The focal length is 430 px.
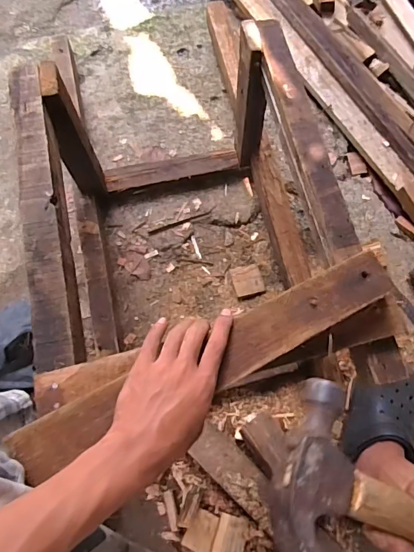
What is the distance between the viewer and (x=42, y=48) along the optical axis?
1.055 meters

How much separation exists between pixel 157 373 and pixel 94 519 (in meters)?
0.125

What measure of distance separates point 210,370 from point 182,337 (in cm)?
4.4

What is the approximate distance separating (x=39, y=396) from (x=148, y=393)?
0.146 meters

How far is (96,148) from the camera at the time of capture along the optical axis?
38.70 inches

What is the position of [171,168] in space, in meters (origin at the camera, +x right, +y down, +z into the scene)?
(-0.076, -0.232, 0.921)

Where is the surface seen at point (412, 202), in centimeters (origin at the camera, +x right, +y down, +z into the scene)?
(42.6, -15.2, 86.6)

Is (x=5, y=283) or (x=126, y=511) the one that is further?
(x=5, y=283)

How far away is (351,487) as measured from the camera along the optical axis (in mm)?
288

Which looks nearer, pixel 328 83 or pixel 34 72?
pixel 34 72

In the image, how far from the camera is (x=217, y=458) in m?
0.750

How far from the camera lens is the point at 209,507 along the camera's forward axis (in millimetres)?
753

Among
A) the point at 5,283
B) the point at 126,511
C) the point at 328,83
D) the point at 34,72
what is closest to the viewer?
the point at 34,72

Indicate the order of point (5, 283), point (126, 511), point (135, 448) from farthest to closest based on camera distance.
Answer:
point (5, 283)
point (126, 511)
point (135, 448)

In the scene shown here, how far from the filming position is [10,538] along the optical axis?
295 millimetres

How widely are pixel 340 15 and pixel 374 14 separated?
90mm

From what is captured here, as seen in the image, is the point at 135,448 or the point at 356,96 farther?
the point at 356,96

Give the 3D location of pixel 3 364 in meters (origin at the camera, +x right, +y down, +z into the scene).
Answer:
(-0.336, 0.145, 0.737)

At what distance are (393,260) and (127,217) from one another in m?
0.569

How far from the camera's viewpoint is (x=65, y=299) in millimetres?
530

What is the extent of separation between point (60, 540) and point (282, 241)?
0.614m

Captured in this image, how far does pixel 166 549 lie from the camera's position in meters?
0.752

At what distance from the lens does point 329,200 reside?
0.560m
